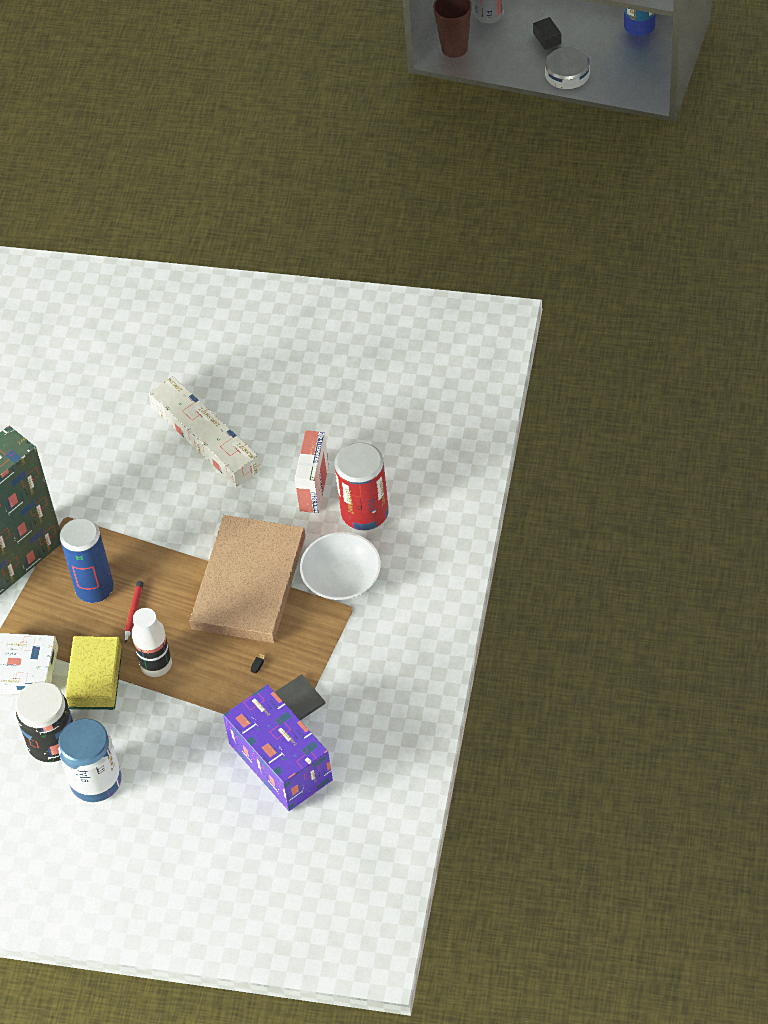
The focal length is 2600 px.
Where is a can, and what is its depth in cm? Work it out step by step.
Location: (87, 560)
Edge pixels: (68, 565), (105, 555)
Span in pixels = sqrt((105 - 68)^2 + (565 - 555)^2) = 38 px
True span ≈ 5.0 cm
Distance = focal length * true span / span in pixels = 2600 * 5.0 / 38 = 342.1 cm
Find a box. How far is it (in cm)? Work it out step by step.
Location: (311, 471)
Edge pixels: (303, 511), (320, 432)
Span in pixels = sqrt((320 - 303)^2 + (511 - 432)^2) = 81 px
True span ≈ 11.2 cm
Distance = focal length * true span / span in pixels = 2600 * 11.2 / 81 = 359.5 cm
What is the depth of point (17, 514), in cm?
345.7
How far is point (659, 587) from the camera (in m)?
4.279
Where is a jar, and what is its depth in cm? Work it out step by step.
Location: (42, 719)
Edge pixels: (21, 730), (70, 713)
Span in pixels = sqrt((70 - 21)^2 + (730 - 713)^2) = 52 px
True span ≈ 6.6 cm
Distance = focal length * true span / span in pixels = 2600 * 6.6 / 52 = 330.0 cm
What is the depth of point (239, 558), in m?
3.521
